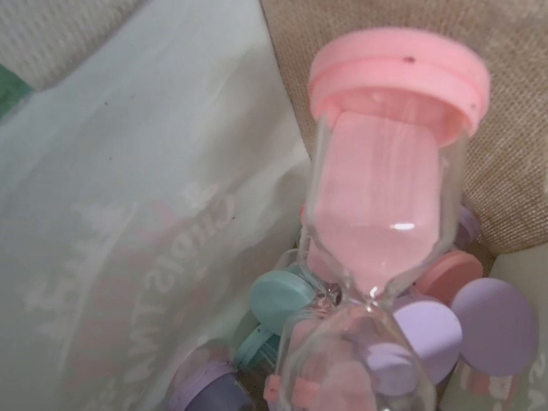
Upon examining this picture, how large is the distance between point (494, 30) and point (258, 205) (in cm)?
13.7

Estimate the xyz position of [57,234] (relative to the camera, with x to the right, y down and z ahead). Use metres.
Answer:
(-0.068, 0.009, 0.116)

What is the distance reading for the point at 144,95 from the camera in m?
0.111

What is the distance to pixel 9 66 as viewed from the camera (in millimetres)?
86

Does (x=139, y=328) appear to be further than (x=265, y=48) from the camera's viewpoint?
Yes

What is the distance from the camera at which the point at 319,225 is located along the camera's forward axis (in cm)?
8.0

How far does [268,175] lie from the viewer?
0.190 metres

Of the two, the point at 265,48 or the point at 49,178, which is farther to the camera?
the point at 265,48

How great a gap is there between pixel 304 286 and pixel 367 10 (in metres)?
0.133

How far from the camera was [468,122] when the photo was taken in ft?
0.237

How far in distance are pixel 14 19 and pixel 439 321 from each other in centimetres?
17.4

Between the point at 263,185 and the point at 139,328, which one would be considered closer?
the point at 139,328

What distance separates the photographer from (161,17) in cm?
10.0

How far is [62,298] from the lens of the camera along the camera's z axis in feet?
0.416

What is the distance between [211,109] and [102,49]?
44 millimetres

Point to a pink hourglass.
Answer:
(377, 190)

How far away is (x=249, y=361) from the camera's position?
229mm

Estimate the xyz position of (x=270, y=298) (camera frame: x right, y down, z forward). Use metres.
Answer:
(-0.001, 0.052, 0.200)
